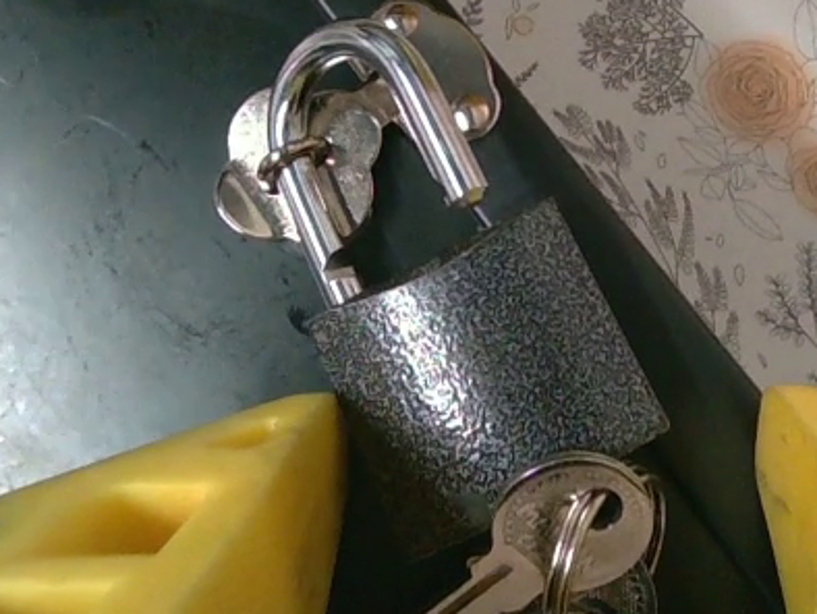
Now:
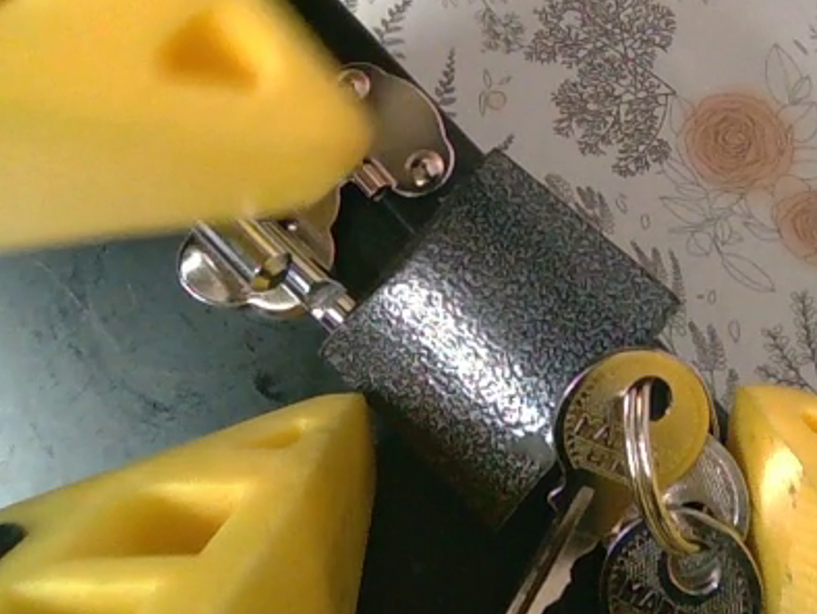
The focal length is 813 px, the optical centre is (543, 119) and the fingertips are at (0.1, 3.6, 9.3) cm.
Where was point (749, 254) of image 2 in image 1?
[761, 202]
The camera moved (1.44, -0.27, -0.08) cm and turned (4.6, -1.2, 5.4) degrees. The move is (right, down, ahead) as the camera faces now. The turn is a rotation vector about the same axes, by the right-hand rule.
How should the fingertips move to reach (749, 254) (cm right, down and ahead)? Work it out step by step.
Match in image 1: (761, 202)
Lens distortion: small
Corrected for the turn = (761, 202) rotated by (-4.6, 1.2, -5.4) degrees = (792, 247)
Shift in x = 792 - 749 = 43 px
Pixels from centre = 792 - 543 = 249 px
Depth = (focal length * move right - pixels from centre * move ahead) / shift = (813 * 1.44 - 249 * (-0.08)) / 43 = (1170.72 - (-19.92)) / 43 = 1190.64 / 43 = 27.7 cm
Right of the camera = (x - centre x) * depth / focal length = (749 - 543) * 27.7 / 813 = 7.0 cm
Down from the camera = (y - centre y) * depth / focal length = (254 - 119) * 27.7 / 813 = 4.6 cm
From the fingertips = (right, down, depth) - fingertips = (7.0, 4.6, 27.7) - (0.1, 3.6, 9.3) = (6.9, 1.0, 18.4) cm
Would closing now pinch that exact spot? no
